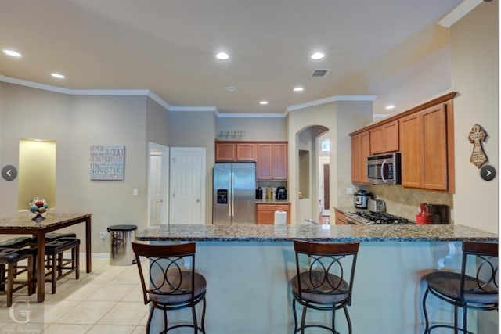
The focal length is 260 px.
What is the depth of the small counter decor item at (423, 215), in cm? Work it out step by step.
Endpoints: (423, 202), (423, 224)
Physical size: about 26.1 cm
Size in the image = 224 - 202 = 22 px
Depth = focal length * physical size / size in the image = 260 * 26.1 / 22 = 308.5 cm
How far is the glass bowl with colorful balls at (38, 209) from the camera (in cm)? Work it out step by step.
Endpoints: (38, 197), (38, 221)
Physical size: about 30.8 cm
Size in the image = 221 - 197 = 24 px
Depth = focal length * physical size / size in the image = 260 * 30.8 / 24 = 333.7 cm
